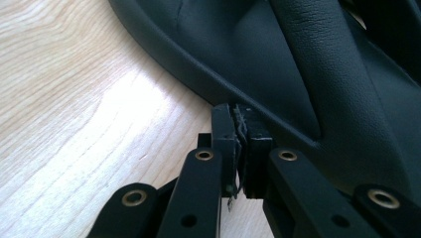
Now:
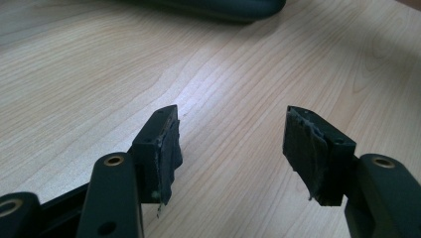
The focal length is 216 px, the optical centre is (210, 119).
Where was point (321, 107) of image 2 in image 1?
hidden
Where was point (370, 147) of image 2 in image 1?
hidden
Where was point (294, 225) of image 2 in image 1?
out of view
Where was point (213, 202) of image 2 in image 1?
out of view
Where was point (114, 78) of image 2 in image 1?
[27, 121]
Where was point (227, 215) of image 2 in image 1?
out of view
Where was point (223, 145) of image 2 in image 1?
hidden
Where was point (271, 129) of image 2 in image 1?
hidden
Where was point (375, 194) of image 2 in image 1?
on the gripper
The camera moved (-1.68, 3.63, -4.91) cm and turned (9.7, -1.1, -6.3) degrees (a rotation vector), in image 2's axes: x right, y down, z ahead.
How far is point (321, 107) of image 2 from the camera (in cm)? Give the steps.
Same point in image 1: hidden, so can't triangulate
Depth by eye ≈ 19.3 cm
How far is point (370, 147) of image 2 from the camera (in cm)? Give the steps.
Same point in image 1: hidden, so can't triangulate
Depth by eye ≈ 19.0 cm
